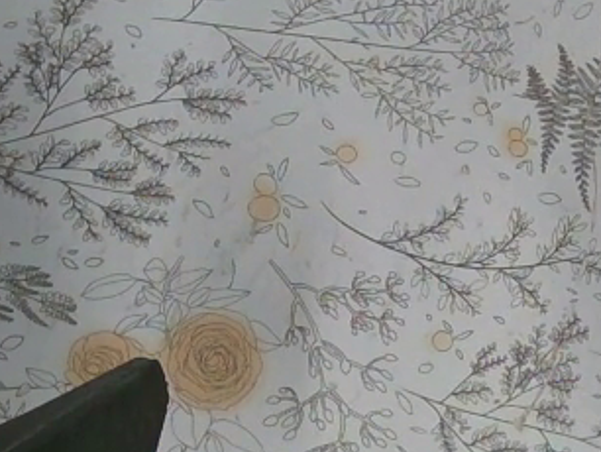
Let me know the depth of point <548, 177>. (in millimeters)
I'd estimate 337 mm.

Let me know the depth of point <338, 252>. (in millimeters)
I'd estimate 320 mm.

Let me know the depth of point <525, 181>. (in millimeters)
I'd estimate 335 mm.

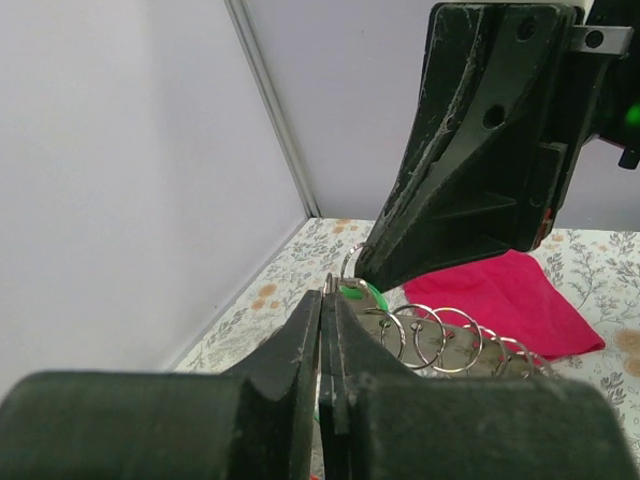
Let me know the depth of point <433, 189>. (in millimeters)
I'd estimate 156 mm.

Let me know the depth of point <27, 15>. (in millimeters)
I'd estimate 567 mm.

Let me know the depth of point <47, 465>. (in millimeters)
I'd estimate 29 mm.

